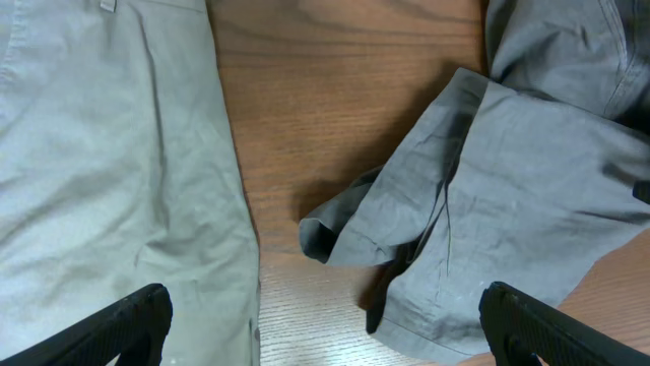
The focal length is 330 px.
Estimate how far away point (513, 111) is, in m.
0.27
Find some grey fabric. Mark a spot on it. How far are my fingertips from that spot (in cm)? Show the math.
Where the fingertips would meet: pixel (325, 300), depth ≈ 9.5 cm
Grey fabric: pixel (498, 202), depth ≈ 29.2 cm
Ahead = object depth − fingertip depth = 29.2 − 9.5 = 19.7 cm
Right of the fingertips ≈ 15.1 cm
Down from the fingertips ≈ -1.7 cm
Distance = √(ahead² + right² + down²) = √(19.7² + 15.1² + (-1.7)²) = 24.9 cm
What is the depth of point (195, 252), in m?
0.28
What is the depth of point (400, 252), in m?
0.31
